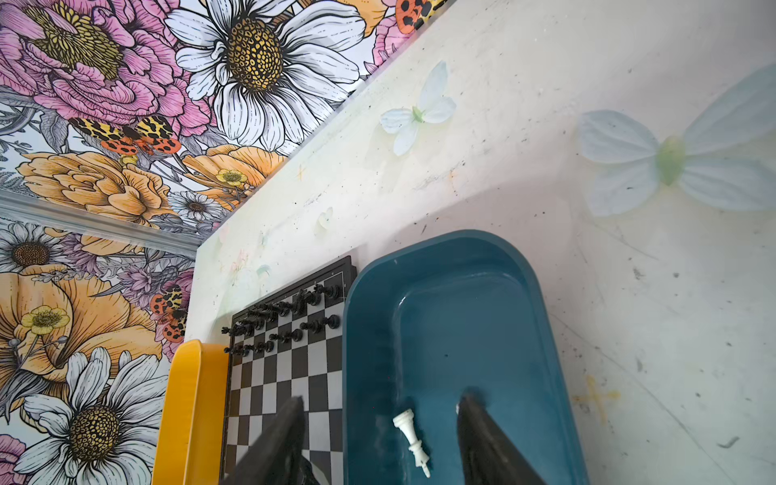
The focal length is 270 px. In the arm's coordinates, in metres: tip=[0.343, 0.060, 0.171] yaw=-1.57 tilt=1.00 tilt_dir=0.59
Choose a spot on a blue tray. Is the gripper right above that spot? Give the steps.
Blue tray: at (448, 325)
Going straight down, the gripper lands at: (511, 377)
Gap right in the picture ≈ -0.049 m
Gap up in the picture ≈ 0.038 m
Picture right, in the arm's axes = (cos(yaw), sin(yaw)) = (cos(-1.57), sin(-1.57)) = (0.001, -1.000)
Picture up, in the arm's axes = (-sin(yaw), cos(yaw)) = (1.000, 0.001)
Move = gap right × picture right + gap up × picture up = -0.049 × (0.001, -1.000) + 0.038 × (1.000, 0.001) = (0.038, 0.049) m
Target = tip + move = (0.343, 0.060) + (0.038, 0.049) = (0.381, 0.109) m
Distance to move = √(0.038² + 0.049²) = 0.062 m
Lined up (within 0.02 m)? 0.062 ≥ 0.02, so no
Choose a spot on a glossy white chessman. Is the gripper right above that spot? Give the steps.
Glossy white chessman: at (402, 421)
Going straight down, the gripper lands at: (511, 377)
Gap right in the picture ≈ -0.093 m
Gap up in the picture ≈ -0.039 m
Picture right, in the arm's axes = (cos(yaw), sin(yaw)) = (cos(-1.57), sin(-1.57)) = (0.001, -1.000)
Picture up, in the arm's axes = (-sin(yaw), cos(yaw)) = (1.000, 0.001)
Move = gap right × picture right + gap up × picture up = -0.093 × (0.001, -1.000) + (-0.039) × (1.000, 0.001) = (-0.039, 0.093) m
Target = tip + move = (0.343, 0.060) + (-0.039, 0.093) = (0.304, 0.153) m
Distance to move = √((-0.039)² + 0.093²) = 0.101 m
Lined up (within 0.02 m)? 0.101 ≥ 0.02, so no
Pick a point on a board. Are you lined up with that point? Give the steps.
Board: at (300, 369)
Going straight down, the gripper lands at: (511, 377)
Gap right in the picture ≈ -0.252 m
Gap up in the picture ≈ -0.004 m
Picture right, in the arm's axes = (cos(yaw), sin(yaw)) = (cos(-1.57), sin(-1.57)) = (0.001, -1.000)
Picture up, in the arm's axes = (-sin(yaw), cos(yaw)) = (1.000, 0.001)
Move = gap right × picture right + gap up × picture up = -0.252 × (0.001, -1.000) + (-0.004) × (1.000, 0.001) = (-0.004, 0.252) m
Target = tip + move = (0.343, 0.060) + (-0.004, 0.252) = (0.339, 0.312) m
Distance to move = √((-0.004)² + 0.252²) = 0.252 m
Lined up (within 0.02 m)? 0.252 ≥ 0.02, so no
